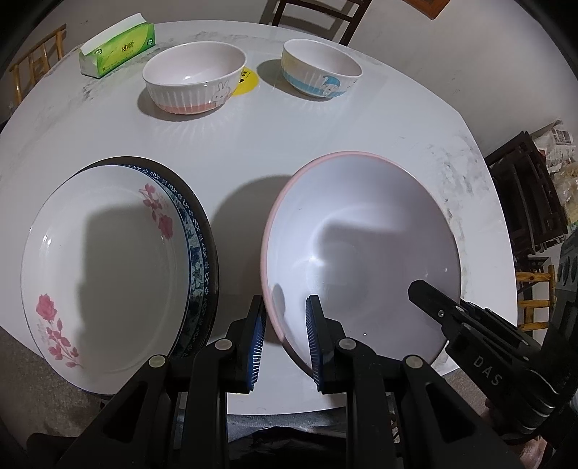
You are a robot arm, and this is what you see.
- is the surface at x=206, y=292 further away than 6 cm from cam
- Yes.
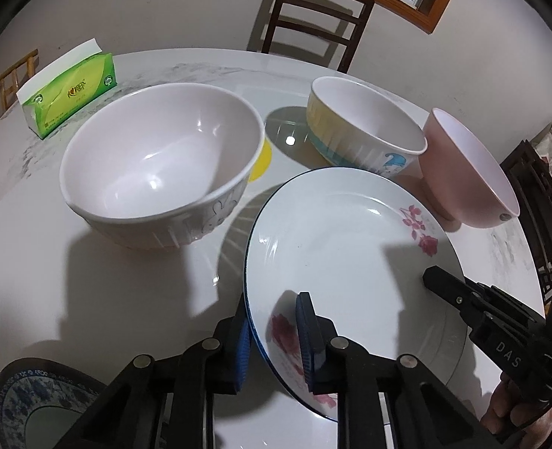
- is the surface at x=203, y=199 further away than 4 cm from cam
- Yes.
